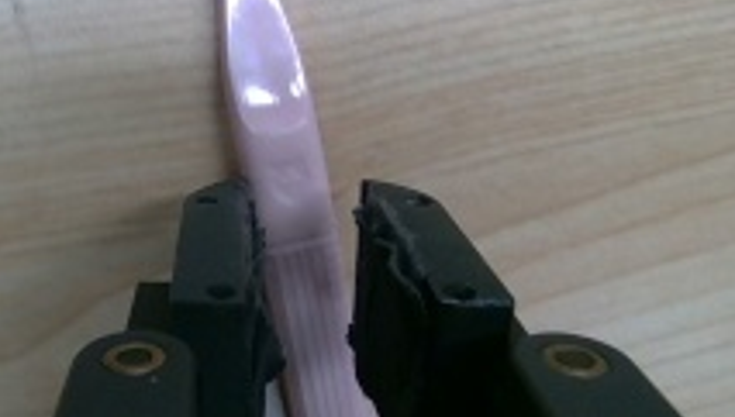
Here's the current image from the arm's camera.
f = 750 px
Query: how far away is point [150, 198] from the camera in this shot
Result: About 11.0 cm.
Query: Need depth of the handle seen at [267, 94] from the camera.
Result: About 11.1 cm.
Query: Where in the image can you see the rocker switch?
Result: Not found.
